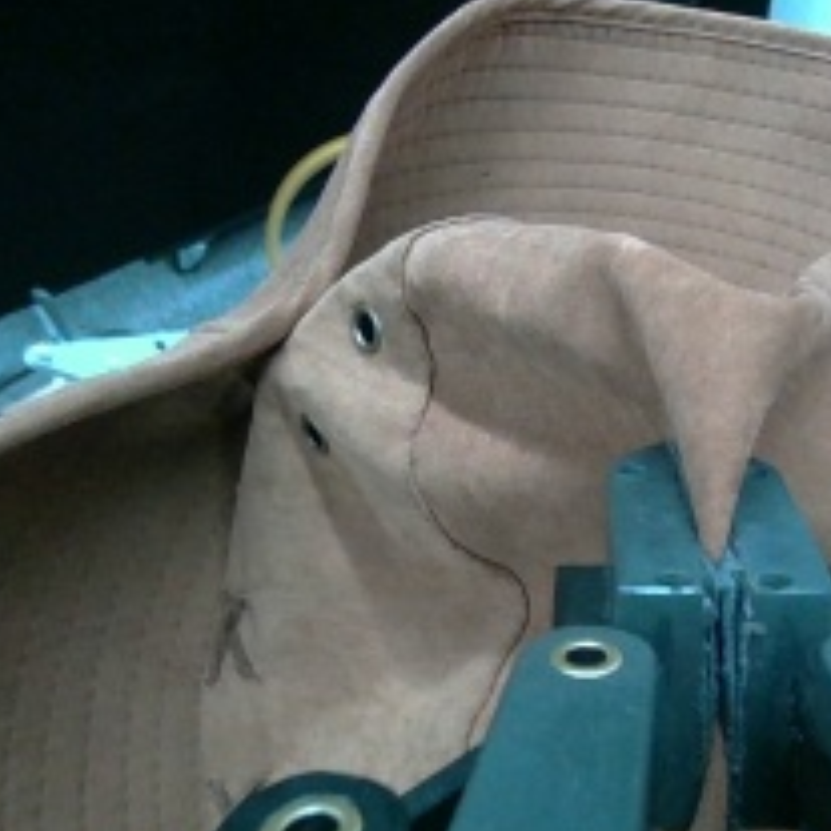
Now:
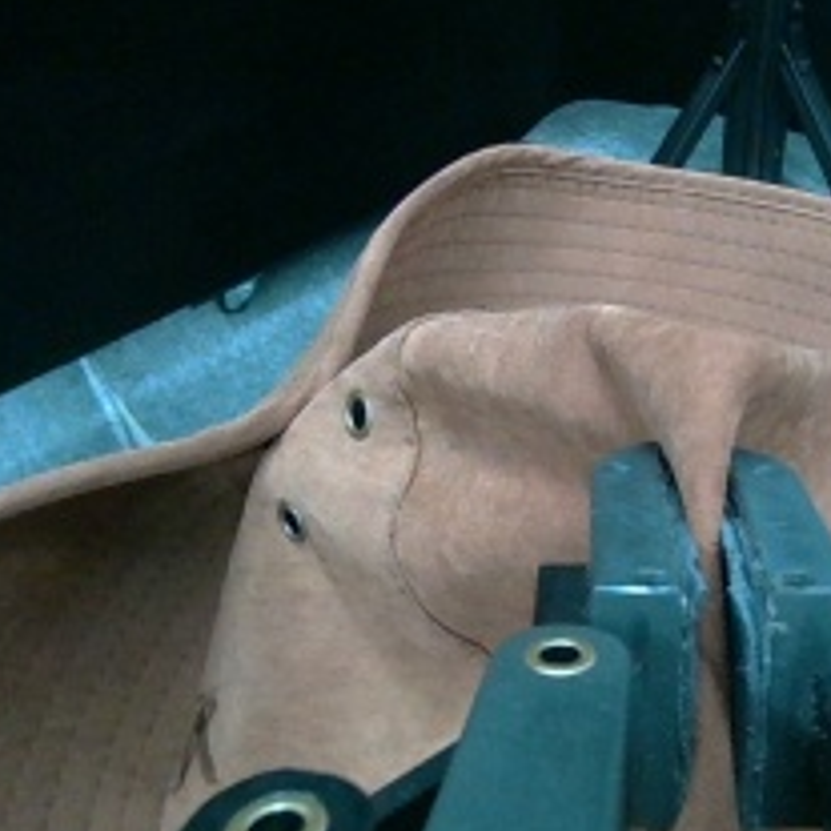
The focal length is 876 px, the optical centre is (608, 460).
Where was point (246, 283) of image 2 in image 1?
[199, 243]
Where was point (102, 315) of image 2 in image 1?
[62, 265]
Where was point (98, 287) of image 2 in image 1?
[60, 237]
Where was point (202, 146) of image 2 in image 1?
[160, 111]
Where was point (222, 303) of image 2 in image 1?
[176, 262]
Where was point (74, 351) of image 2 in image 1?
[35, 299]
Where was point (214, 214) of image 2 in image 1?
[169, 176]
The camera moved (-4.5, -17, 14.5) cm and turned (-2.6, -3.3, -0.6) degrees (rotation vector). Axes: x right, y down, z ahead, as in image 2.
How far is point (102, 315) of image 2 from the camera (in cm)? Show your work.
Match in image 1: (62, 265)
Lens distortion: small
Corrected for the turn = (62, 265) rotated by (2.6, 3.3, 0.6) degrees = (126, 225)
Shift in y = 225 − 315 = -90 px
Pixels from centre = 225 − 460 = -235 px
Depth = (focal length × move down − pixels from centre × move ahead) / shift = (876 × (-17) − (-235) × 14.5) / (-90) = (-14892 − (-3407.5)) / (-90) = -11484.5 / (-90) = 127.6 cm
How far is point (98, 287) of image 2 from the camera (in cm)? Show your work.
Match in image 1: (60, 237)
Lens distortion: small
Corrected for the turn = (60, 237) rotated by (2.6, 3.3, 0.6) degrees = (124, 197)
Shift in y = 197 − 287 = -90 px
Pixels from centre = 197 − 460 = -263 px
Depth = (focal length × move down − pixels from centre × move ahead) / shift = (876 × (-17) − (-263) × 14.5) / (-90) = (-14892 − (-3813.5)) / (-90) = -11078.5 / (-90) = 123.1 cm
